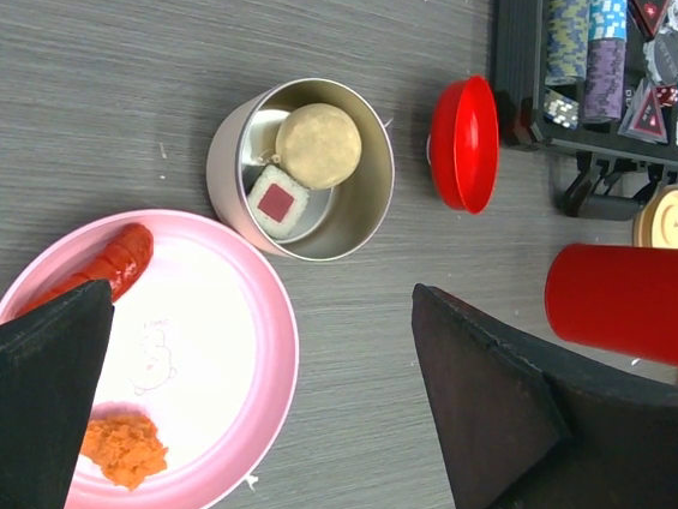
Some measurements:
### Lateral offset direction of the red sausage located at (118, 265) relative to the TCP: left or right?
I'm going with left.

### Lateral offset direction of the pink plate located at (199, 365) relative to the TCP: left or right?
Looks like left.

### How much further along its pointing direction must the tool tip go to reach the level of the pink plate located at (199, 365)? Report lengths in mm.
Approx. 73 mm.

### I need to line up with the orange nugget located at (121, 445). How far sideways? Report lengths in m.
Best guess: 0.083 m to the left.

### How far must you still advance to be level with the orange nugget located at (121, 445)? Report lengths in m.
About 0.014 m along the axis.

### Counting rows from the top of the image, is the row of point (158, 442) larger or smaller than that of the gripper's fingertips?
The row number is larger for point (158, 442).

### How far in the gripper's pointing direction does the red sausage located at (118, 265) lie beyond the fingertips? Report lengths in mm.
About 97 mm, forward only.

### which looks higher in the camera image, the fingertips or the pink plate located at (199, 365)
The fingertips are higher in the camera image.

